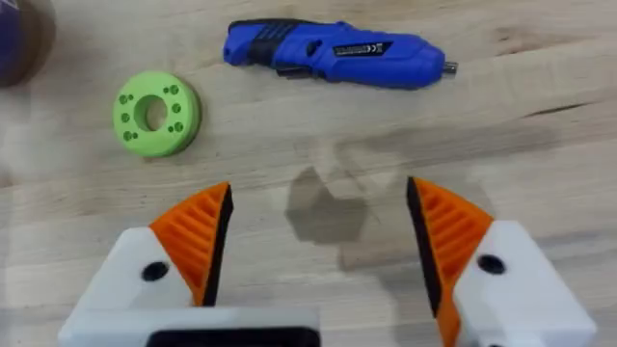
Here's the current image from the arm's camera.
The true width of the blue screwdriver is 52 millimeters.
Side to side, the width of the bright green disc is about 90 millimeters.
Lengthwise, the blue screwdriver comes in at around 217 millimeters.
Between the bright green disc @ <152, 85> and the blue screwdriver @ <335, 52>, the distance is 189 millimeters.
